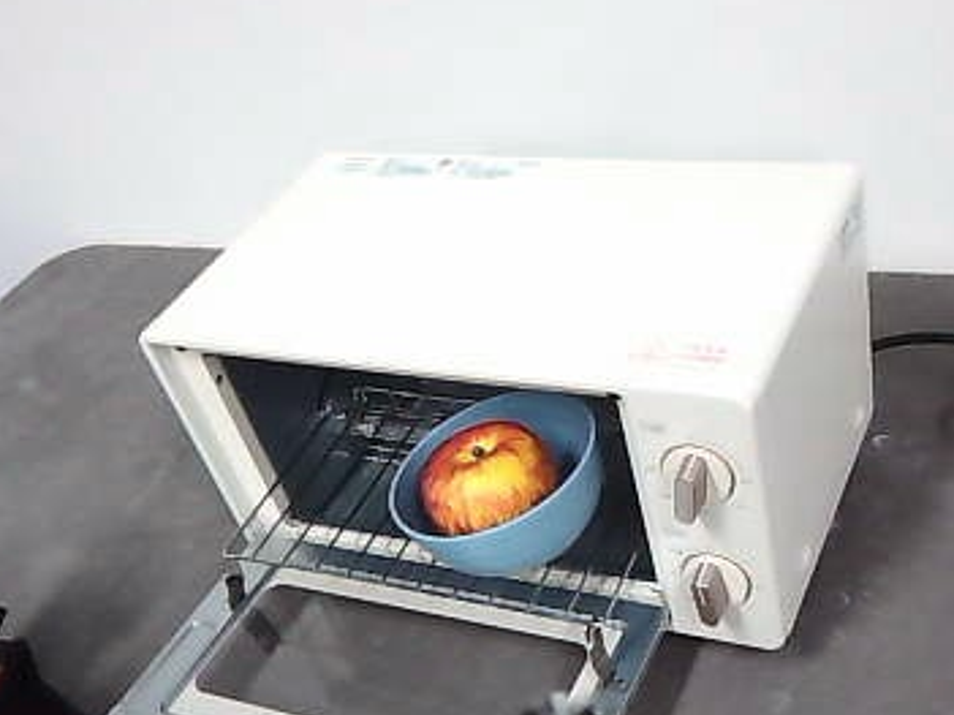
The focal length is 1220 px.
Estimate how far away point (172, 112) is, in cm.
105.6
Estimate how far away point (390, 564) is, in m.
0.754
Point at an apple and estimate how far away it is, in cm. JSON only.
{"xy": [490, 471], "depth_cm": 63.7}
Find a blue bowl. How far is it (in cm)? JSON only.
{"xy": [531, 539], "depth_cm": 62.7}
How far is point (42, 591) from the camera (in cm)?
85.4
